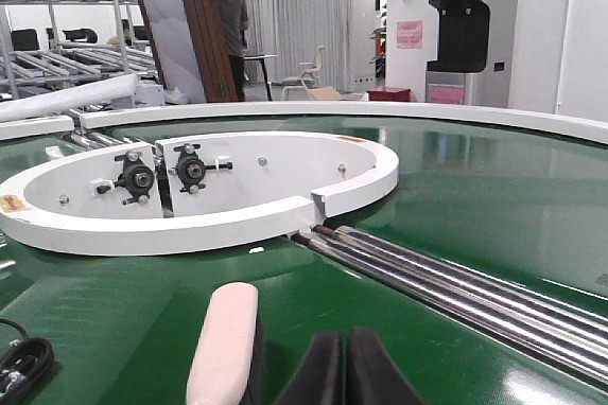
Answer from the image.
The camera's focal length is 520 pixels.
Query: Which side would I find the broom at (229,350) on relative to my fingers, left or right?
Result: left
Query: By how much should the gripper move forward to bring its tips level with the broom at (229,350)? Round it.
Result: 19 centimetres
